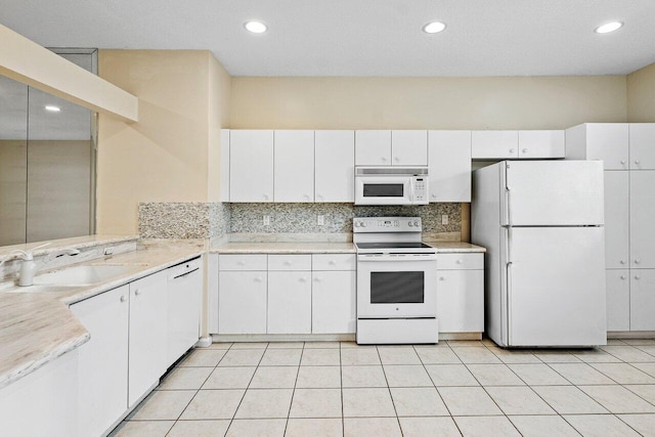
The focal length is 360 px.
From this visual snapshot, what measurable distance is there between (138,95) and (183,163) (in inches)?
28.8

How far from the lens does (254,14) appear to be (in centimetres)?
265

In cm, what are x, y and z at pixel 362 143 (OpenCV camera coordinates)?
(35, -74, 356)

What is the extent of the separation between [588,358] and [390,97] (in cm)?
302

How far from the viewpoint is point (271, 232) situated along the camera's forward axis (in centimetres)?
386

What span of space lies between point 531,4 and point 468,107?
4.61 feet

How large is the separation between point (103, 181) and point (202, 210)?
3.01 feet

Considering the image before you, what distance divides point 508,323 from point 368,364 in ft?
4.18

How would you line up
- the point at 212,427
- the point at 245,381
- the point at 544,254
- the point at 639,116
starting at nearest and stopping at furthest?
the point at 212,427
the point at 245,381
the point at 544,254
the point at 639,116

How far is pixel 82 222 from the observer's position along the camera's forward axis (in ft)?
10.6

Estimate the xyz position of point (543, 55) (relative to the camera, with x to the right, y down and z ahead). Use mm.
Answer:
(2026, -1523, 3352)

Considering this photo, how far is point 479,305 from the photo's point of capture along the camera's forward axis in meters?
3.33

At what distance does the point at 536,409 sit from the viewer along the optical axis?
2191 mm

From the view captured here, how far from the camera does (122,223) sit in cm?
322

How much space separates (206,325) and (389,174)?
2.23 metres

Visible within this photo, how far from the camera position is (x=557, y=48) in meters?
3.21

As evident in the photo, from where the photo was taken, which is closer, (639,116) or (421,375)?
(421,375)

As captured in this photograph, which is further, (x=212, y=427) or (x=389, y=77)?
(x=389, y=77)

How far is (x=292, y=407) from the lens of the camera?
222 cm

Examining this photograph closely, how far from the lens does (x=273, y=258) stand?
327 cm

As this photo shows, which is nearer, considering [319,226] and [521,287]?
[521,287]

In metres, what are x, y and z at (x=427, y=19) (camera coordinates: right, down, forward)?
(0.76, -1.50, 2.71)

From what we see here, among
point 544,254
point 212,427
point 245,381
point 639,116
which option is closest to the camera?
point 212,427
